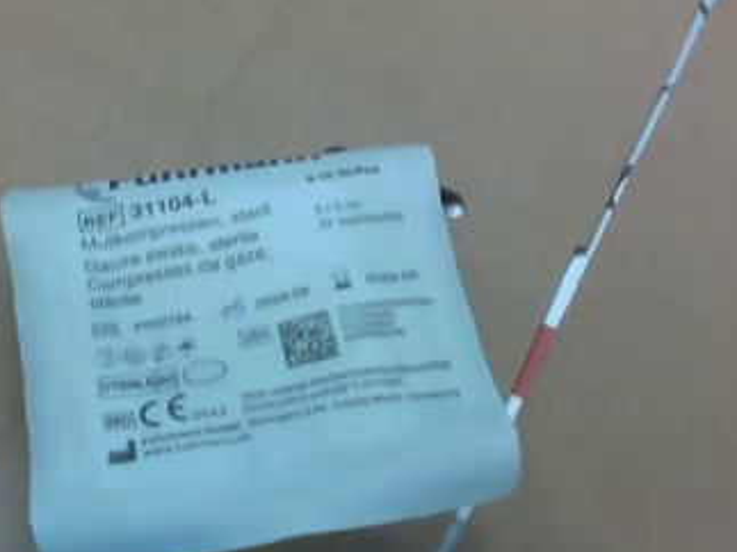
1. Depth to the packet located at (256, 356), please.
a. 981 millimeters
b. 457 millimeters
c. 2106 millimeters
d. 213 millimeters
d
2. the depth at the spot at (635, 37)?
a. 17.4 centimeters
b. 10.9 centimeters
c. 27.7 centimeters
c
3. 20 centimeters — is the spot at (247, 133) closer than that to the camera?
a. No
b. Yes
a
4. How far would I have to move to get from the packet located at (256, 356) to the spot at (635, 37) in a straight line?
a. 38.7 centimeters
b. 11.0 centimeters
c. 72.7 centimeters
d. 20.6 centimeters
b
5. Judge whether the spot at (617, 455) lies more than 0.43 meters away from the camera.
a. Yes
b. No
b
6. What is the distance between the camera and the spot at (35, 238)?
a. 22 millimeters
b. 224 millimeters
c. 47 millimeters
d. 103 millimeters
b
